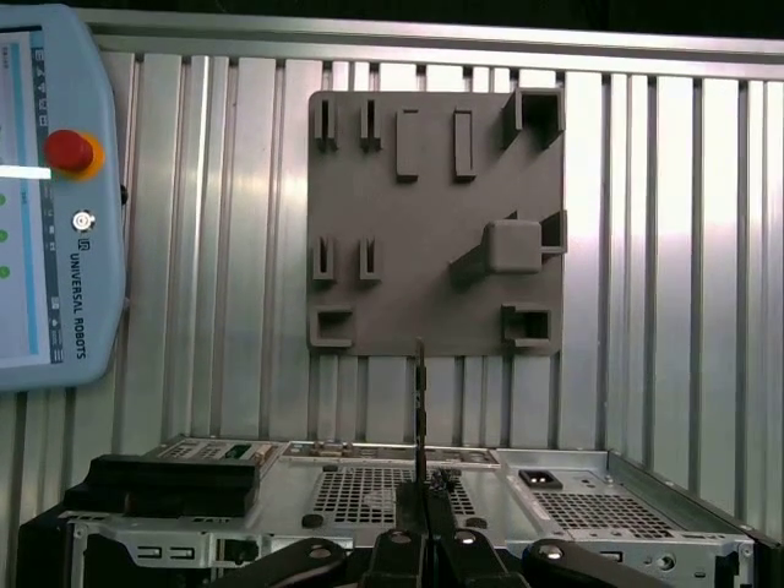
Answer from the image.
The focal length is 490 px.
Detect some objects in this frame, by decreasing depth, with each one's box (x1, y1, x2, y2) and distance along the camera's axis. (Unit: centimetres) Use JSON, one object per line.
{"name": "gray plastic fixture board", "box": [307, 88, 567, 355], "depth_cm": 39.5}
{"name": "silver metal computer chassis", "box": [65, 439, 753, 588], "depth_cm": 27.7}

